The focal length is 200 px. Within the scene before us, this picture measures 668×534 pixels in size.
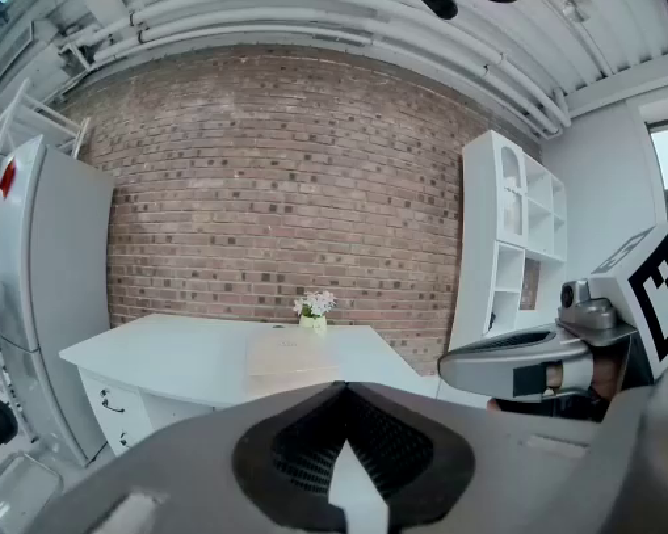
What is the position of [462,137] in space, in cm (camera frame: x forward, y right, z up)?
(116.1, 91.7, 96.7)

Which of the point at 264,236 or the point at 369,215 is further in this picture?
the point at 369,215

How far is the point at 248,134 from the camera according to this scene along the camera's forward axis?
3.065 ft

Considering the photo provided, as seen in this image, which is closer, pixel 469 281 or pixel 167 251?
pixel 167 251

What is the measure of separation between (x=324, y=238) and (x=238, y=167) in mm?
589

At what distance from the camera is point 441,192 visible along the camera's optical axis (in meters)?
1.124

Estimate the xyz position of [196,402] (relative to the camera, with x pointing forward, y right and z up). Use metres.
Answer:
(0.350, -0.328, -0.309)

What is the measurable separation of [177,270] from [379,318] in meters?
1.119

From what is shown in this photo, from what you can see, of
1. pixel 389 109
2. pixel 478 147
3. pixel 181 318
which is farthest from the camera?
pixel 389 109

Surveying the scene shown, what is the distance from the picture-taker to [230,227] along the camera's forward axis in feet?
3.058

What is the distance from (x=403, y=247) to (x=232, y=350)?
0.969m

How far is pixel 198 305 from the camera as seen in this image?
90.6 cm

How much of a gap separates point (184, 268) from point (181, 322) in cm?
27.6

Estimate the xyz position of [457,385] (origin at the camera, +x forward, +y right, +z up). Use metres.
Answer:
(0.112, 0.088, -0.083)

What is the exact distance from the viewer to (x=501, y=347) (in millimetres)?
108

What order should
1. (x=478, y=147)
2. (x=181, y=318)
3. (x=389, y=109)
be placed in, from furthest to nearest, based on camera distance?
(x=389, y=109) → (x=478, y=147) → (x=181, y=318)

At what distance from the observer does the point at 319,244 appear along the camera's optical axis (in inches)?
39.61

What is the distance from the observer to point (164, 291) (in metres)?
0.872

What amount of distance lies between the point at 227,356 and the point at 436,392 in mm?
1260

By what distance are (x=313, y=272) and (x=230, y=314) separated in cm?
48.0

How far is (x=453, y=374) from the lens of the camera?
0.379 feet

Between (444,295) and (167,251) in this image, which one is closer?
(167,251)

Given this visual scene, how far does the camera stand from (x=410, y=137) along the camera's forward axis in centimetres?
108.6
